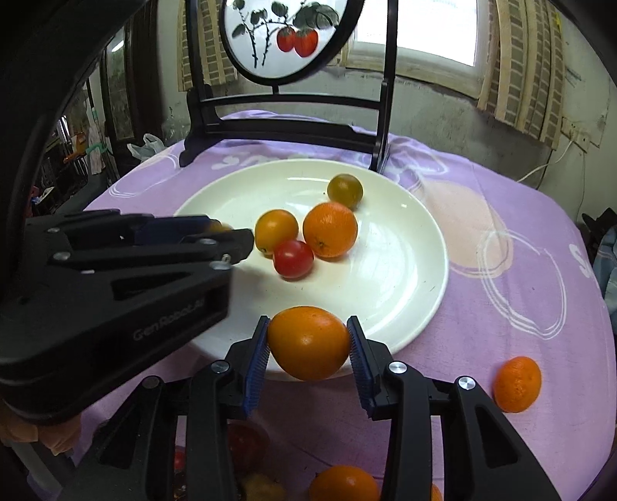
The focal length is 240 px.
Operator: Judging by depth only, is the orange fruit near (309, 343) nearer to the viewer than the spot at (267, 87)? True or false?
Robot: True.
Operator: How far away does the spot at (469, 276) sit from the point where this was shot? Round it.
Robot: 19 centimeters from the camera.
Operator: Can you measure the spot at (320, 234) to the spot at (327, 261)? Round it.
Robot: That's roughly 3 centimeters.
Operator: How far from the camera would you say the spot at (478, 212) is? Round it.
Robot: It's roughly 24 centimeters from the lens.
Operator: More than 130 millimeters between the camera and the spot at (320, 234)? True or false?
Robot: True.
